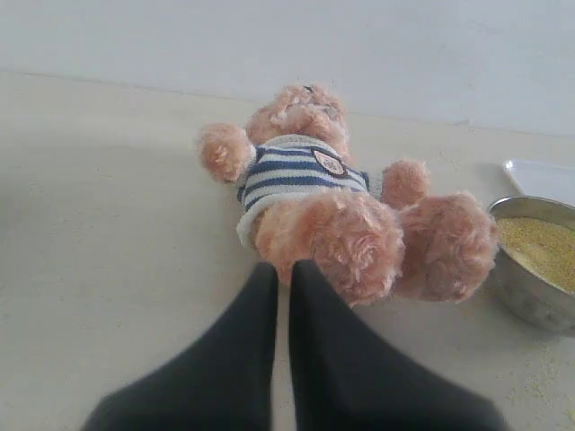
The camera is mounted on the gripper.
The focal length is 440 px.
1. For the surface at [452, 49] and the surface at [499, 350], which is farther from the camera? Answer in a sentence.
The surface at [452, 49] sits farther back.
2. depth from camera for the surface at [176, 203]
A rough figure will do. Tell me briefly.
About 437 millimetres.
3. Can you tell me whether the surface at [466, 366] or the surface at [533, 121] is closer to the camera? Answer in a sentence.
The surface at [466, 366] is nearer.
4. What distance separates the surface at [306, 87] from the camera? A rough figure will do. Answer in a sentence.
The camera is 441 millimetres from the surface at [306, 87].
5. Depth reading at the surface at [75, 376]? A rough figure will do. Tell me briefly.
Depth: 277 millimetres.
6. Please estimate how far the surface at [466, 366] lies from the surface at [75, 376]. A rough figure will do. Answer in a sentence.
It's about 269 millimetres.
7. How much is the distance from the surface at [452, 49] to the surface at [306, 87]? A rough figure will do. Tell me briefly.
Approximately 328 millimetres.
